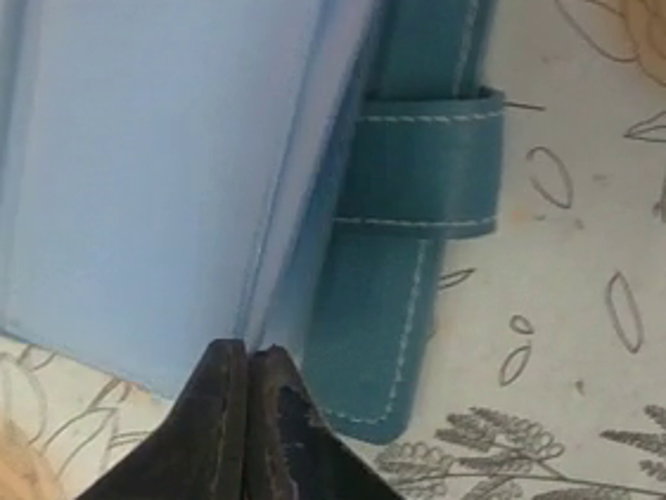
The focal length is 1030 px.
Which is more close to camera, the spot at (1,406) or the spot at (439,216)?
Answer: Closer: the spot at (439,216)
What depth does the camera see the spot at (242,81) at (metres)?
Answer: Approximately 0.164m.
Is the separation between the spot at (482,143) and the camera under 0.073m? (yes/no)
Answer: no
